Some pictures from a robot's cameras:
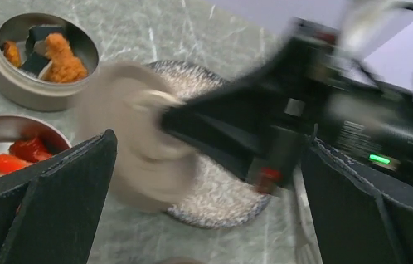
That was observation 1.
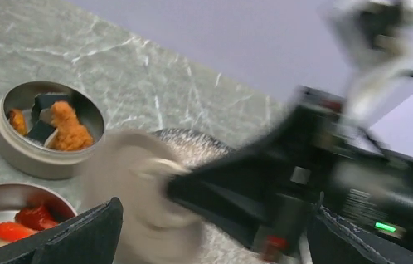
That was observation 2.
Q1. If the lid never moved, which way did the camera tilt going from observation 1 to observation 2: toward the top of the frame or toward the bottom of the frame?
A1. toward the top of the frame

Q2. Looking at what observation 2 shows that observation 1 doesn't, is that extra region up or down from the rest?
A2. up

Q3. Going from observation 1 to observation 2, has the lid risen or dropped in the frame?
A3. dropped

